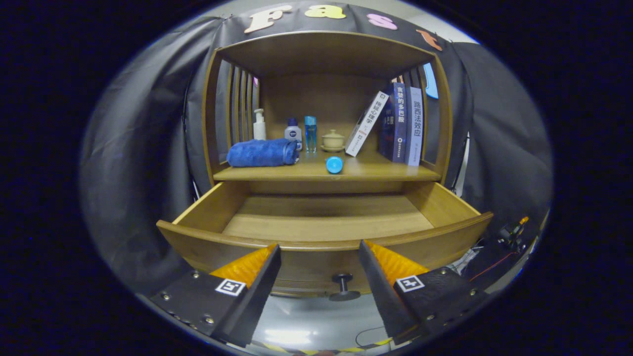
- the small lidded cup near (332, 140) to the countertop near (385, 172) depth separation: 20.6 cm
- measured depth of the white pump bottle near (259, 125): 50.4 cm
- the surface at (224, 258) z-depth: 15.2 cm
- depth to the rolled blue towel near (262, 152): 35.3 cm
